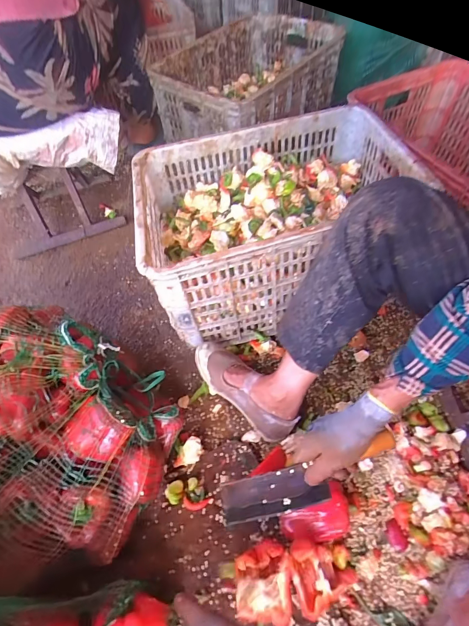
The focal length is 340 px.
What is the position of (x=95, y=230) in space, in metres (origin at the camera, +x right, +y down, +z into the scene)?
(-0.410, -0.244, 1.019)

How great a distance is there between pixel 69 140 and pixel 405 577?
3.454 feet

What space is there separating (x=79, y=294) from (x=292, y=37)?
1137 mm

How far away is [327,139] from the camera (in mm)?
818

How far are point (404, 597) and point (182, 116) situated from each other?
1200 millimetres

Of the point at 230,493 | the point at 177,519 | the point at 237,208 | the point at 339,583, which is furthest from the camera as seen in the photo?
the point at 237,208

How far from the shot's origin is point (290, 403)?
62.0cm

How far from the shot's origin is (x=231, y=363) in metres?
0.704

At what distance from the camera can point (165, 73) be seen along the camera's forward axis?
975mm

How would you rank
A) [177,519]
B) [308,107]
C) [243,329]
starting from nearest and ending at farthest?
[177,519], [243,329], [308,107]

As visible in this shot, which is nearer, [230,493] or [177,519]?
[230,493]

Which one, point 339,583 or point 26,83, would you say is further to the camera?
point 26,83

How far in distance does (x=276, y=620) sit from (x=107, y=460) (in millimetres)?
329

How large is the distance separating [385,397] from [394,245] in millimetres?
196

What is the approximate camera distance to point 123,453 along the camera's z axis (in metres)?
0.553

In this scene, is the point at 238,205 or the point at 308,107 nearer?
the point at 238,205

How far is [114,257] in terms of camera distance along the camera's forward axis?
1005mm

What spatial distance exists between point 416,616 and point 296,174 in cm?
82.3

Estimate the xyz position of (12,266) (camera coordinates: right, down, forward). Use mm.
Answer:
(-632, -132, 981)

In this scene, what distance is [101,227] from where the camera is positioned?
1026 millimetres

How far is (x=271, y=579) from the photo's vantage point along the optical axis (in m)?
0.504

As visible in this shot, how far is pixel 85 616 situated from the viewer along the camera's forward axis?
0.437 meters

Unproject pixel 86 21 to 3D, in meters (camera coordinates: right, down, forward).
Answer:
(-0.272, -0.536, 0.634)
